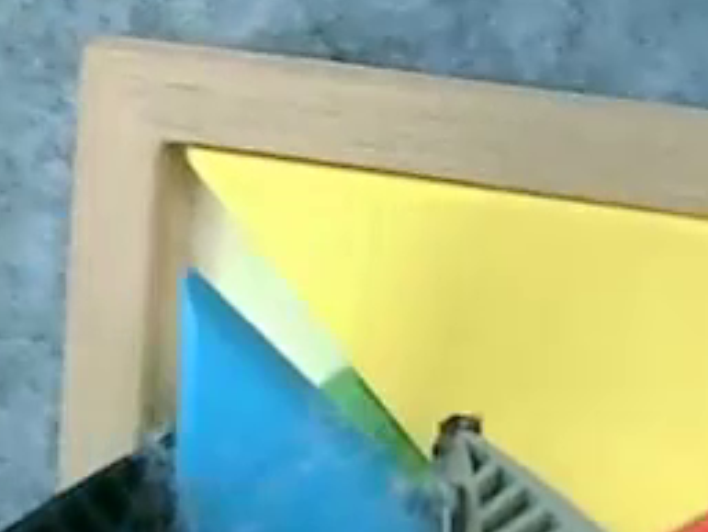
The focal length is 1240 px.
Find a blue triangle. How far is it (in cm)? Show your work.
Location: (298, 516)
Edges: (179, 498), (411, 501)
Size in pixels = sqrt((411 - 179)^2 + (501 - 498)^2) = 232 px
True size: about 2.2 cm
Distance = focal length * true size / size in pixels = 1240 * 2.2 / 232 = 11.8 cm
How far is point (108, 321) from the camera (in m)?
0.145
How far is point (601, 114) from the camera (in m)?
0.127
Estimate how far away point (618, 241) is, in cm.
13.1
